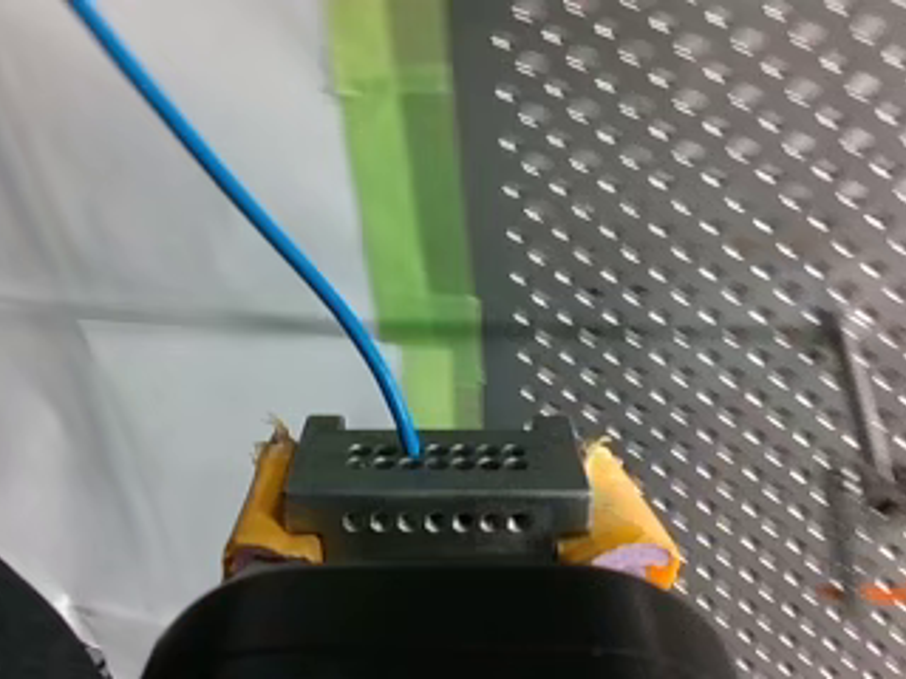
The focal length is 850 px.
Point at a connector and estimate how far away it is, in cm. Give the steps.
Position in the image: (437, 490)
Edge pixels: (287, 489), (587, 489)
Apparent span = 587 - 287 = 300 px
True span ≈ 4.0 cm
Depth = focal length * true span / apparent span = 850 * 4.0 / 300 = 11.3 cm
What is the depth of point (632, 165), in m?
0.34
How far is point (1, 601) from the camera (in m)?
0.61
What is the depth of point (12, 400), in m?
0.53
